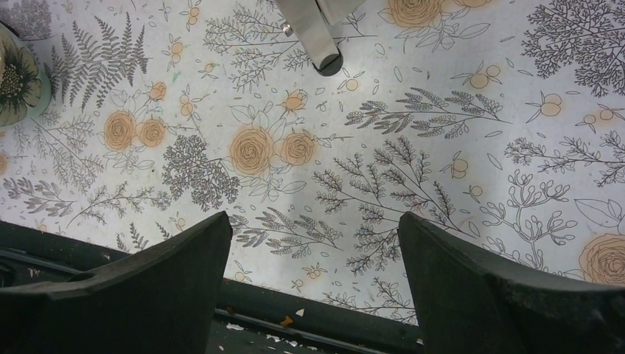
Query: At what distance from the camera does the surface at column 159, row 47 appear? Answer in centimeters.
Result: approximately 30.2 cm
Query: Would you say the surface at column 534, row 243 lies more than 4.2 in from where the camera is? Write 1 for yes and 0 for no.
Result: 1
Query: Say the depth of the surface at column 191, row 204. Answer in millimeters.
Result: approximately 280 mm
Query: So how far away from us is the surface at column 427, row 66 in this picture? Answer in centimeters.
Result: approximately 23.0 cm
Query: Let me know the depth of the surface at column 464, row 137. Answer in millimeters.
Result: approximately 220 mm
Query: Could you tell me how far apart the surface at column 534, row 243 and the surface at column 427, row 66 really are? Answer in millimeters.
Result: approximately 140 mm
